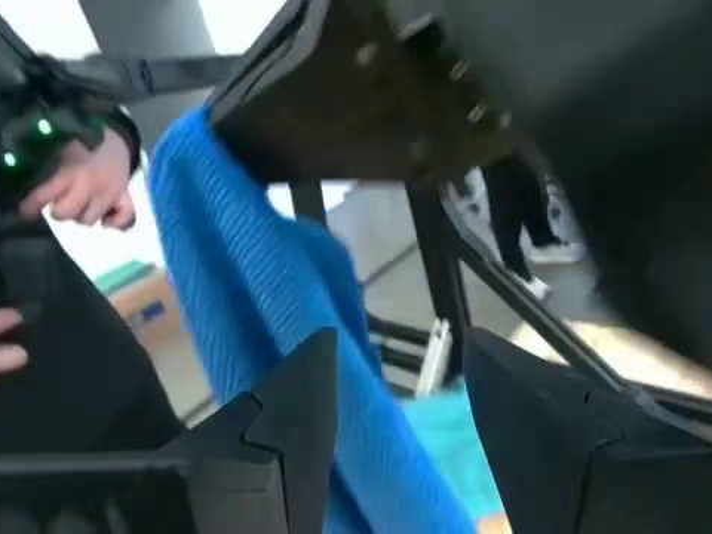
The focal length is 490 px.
Operator: find the forward offset of the blue cloth at (258, 264) from the fingertips along the approach axis
Answer in m. Return JSON.
Robot: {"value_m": 0.021}
Operator: In which lateral direction, left or right, does the blue cloth at (258, 264) sit relative to the gripper? Return JSON.
Robot: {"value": "left"}
